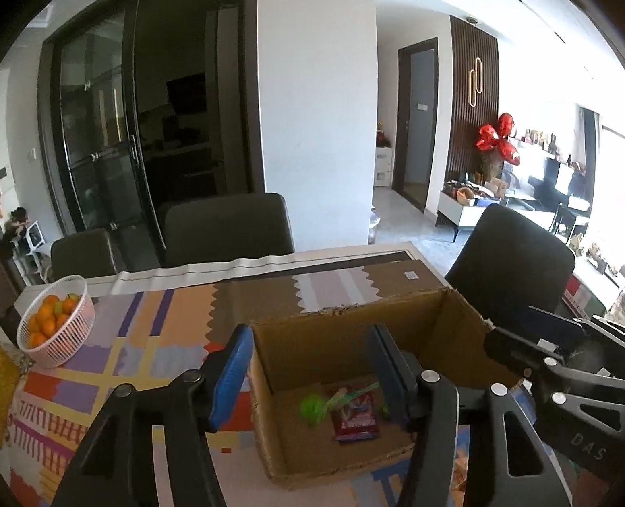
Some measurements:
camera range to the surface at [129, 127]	98.9 centimeters
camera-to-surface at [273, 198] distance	67.3 centimeters
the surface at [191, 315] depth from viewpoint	42.3 centimeters
